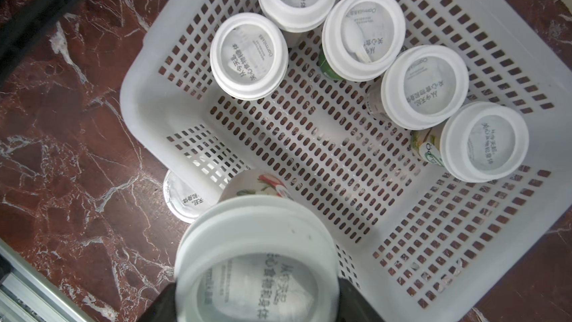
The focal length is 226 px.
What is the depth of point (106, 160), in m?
0.301
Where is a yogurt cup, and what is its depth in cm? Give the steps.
Location: (257, 298)
Edge pixels: (174, 267), (336, 267)
Size in the image = 336 - 174 = 162 px
Real size: about 6.2 cm
Distance from the camera = focal length * real size / size in the image = 226 * 6.2 / 162 = 8.6 cm
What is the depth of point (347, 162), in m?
0.293
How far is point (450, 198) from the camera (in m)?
0.254
